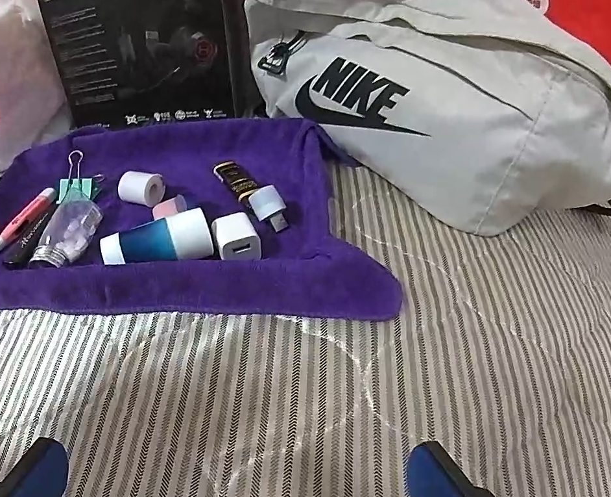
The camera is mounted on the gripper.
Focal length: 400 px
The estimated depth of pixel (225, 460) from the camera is 0.184 meters.
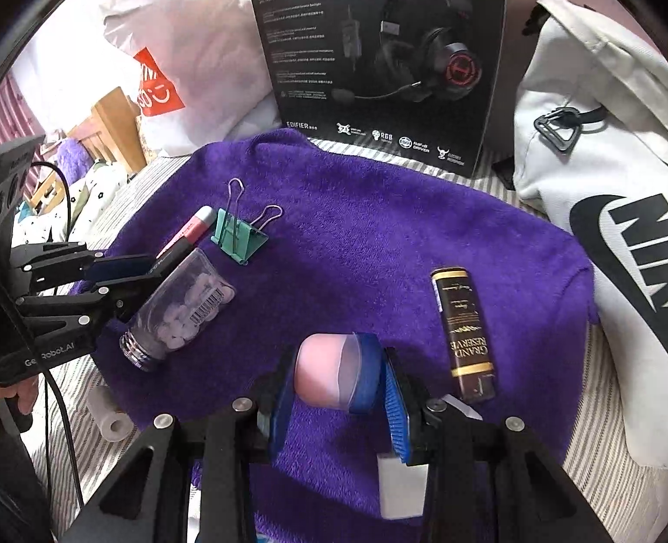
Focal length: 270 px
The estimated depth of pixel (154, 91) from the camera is 0.180 meters.
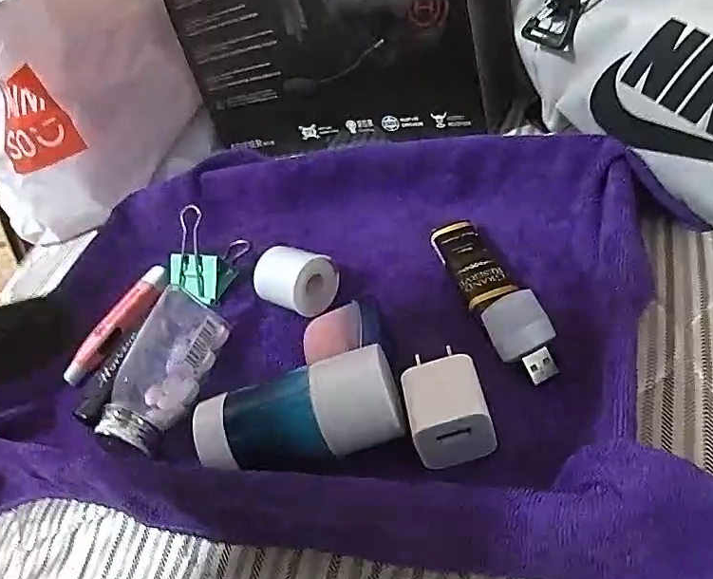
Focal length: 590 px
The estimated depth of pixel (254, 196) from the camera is 0.365 meters.
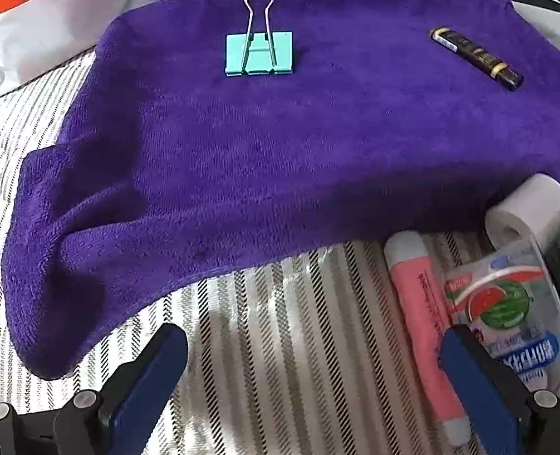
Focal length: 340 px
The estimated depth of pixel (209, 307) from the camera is 0.134 meters.
